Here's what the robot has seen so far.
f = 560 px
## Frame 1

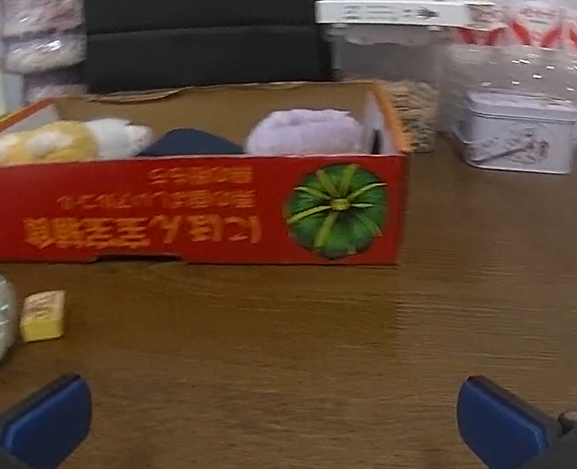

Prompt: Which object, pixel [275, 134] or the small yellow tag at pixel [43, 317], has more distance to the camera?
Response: pixel [275, 134]

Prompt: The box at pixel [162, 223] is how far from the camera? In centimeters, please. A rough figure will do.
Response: roughly 33 centimeters

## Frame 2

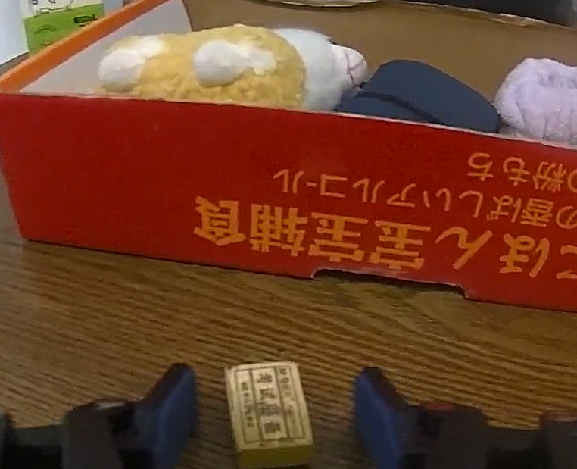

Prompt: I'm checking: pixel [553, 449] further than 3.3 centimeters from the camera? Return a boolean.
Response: true

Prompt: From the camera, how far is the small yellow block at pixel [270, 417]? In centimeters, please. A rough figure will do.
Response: roughly 15 centimeters

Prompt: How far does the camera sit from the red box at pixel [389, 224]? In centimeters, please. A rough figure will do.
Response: roughly 19 centimeters

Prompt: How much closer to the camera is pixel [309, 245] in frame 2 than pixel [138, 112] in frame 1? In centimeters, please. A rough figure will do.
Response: 33 centimeters

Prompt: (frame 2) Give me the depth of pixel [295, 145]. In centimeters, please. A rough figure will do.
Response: roughly 18 centimeters

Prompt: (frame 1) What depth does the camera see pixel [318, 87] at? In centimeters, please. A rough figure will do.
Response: roughly 51 centimeters

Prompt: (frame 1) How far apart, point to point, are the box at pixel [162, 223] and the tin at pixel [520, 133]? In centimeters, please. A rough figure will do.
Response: roughly 33 centimeters

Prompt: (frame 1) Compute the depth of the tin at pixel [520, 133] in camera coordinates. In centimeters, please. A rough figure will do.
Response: roughly 47 centimeters

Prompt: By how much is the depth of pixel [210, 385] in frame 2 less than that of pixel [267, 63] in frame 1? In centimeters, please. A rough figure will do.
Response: 35 centimeters

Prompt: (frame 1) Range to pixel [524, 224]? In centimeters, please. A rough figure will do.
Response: roughly 39 centimeters

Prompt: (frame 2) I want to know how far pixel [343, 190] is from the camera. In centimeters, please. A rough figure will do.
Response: roughly 19 centimeters

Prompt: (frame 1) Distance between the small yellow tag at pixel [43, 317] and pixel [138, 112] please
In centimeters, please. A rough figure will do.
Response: roughly 30 centimeters

